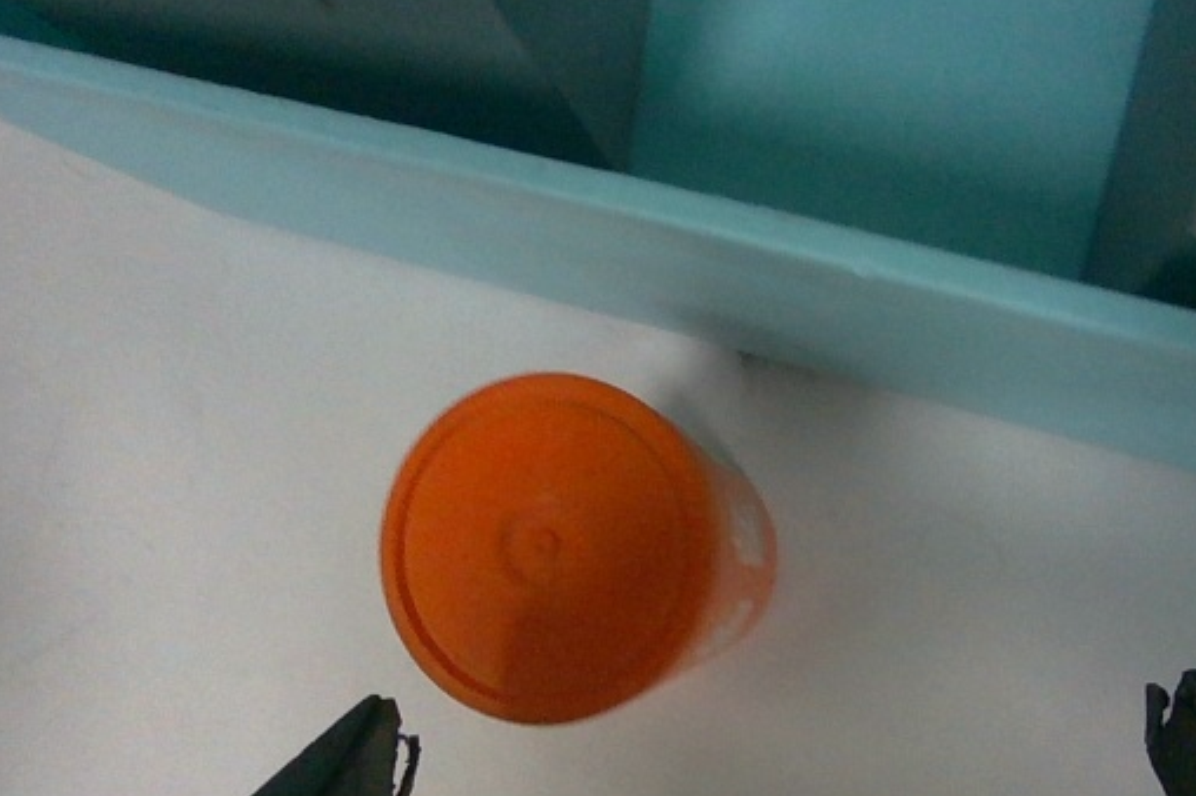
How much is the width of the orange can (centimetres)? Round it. 5 centimeters
